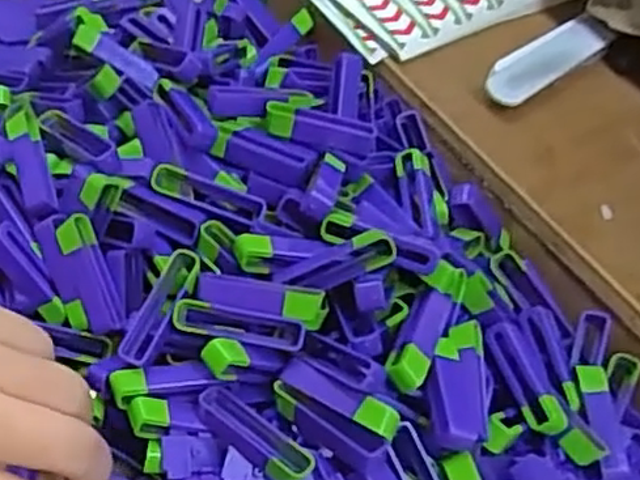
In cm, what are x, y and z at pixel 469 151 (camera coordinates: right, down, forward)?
(6.5, -3.9, 38.4)

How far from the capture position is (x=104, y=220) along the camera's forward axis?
30.3 centimetres

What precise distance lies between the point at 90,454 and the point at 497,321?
17.1 centimetres

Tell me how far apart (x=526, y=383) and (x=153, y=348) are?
0.143m

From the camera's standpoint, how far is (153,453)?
26.7 cm

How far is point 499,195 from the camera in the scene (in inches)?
14.83

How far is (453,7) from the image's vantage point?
43.2 cm

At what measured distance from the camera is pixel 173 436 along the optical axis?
0.270 meters

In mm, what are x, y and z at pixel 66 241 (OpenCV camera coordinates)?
(-97, 0, 293)

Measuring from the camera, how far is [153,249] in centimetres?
30.6

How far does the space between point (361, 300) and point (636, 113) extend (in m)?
0.221

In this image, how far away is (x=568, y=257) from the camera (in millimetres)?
357

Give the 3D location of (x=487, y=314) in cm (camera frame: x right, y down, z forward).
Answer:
(6.5, 3.1, 32.8)

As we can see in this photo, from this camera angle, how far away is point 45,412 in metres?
0.228

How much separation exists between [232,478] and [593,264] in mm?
179

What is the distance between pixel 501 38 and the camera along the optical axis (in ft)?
1.432

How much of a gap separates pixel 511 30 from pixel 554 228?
5.22 inches

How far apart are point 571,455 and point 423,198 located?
4.71 inches
